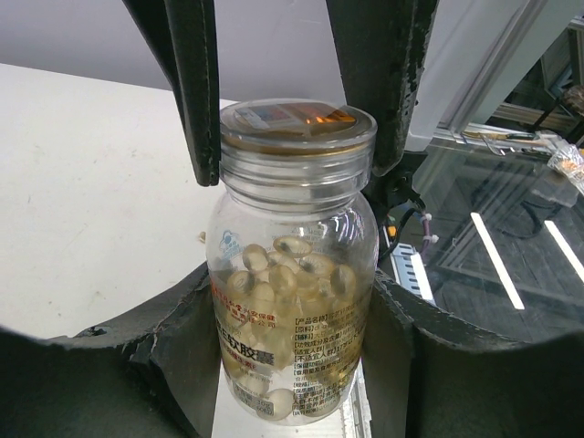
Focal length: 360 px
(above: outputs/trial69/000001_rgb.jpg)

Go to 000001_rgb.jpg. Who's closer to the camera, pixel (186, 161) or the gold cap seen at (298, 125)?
the gold cap seen at (298, 125)
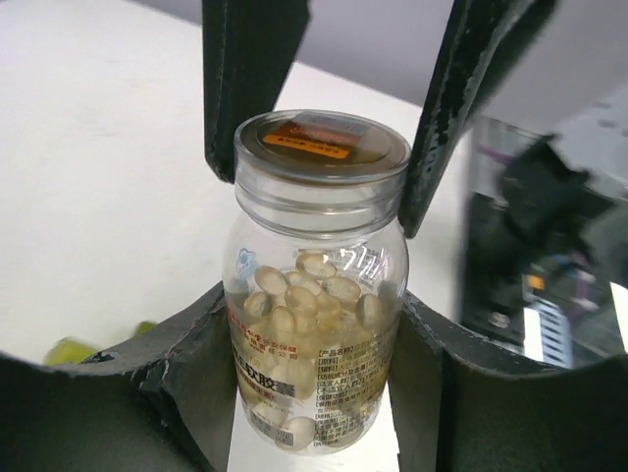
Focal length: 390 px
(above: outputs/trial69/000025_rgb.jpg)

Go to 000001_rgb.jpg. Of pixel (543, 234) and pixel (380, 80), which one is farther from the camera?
pixel (543, 234)
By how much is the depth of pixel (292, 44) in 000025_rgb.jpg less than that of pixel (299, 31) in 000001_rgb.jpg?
0.492 m
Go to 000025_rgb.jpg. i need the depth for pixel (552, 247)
roughly 0.337 m
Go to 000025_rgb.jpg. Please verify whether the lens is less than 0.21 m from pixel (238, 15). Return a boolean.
true
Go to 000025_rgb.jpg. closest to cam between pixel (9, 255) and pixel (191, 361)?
pixel (191, 361)
